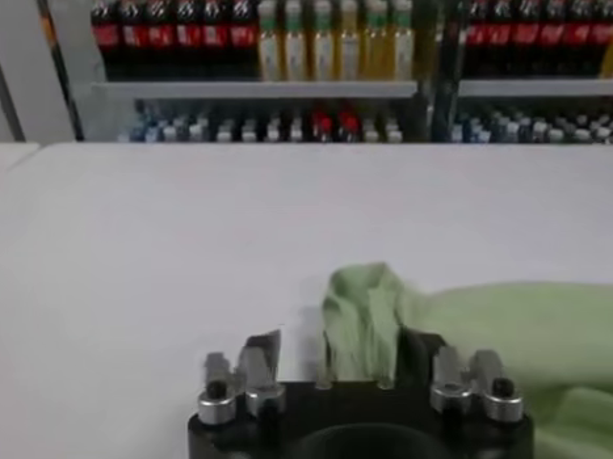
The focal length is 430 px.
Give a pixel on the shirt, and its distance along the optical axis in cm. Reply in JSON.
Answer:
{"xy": [554, 337], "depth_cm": 25.4}

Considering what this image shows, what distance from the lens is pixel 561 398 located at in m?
0.247

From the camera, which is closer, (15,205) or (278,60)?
(15,205)

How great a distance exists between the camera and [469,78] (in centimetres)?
117.2

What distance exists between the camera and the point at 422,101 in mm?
1169

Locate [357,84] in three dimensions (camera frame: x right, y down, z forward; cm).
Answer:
(13.9, -39.1, 117.4)

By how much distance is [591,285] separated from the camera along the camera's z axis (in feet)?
0.968

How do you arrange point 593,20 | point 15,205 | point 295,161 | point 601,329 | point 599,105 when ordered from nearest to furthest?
1. point 601,329
2. point 15,205
3. point 295,161
4. point 593,20
5. point 599,105

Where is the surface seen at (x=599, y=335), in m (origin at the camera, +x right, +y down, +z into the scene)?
(0.178, 0.064, 0.254)

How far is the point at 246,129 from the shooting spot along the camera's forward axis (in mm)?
1323

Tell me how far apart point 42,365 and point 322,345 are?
16.3cm

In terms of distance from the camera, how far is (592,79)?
1.180 metres

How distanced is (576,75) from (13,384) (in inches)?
56.13

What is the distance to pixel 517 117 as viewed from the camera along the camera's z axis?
133.2 cm

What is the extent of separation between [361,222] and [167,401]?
22.3cm

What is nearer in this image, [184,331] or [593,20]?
[184,331]

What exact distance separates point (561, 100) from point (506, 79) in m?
0.423

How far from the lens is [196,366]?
24.9 centimetres
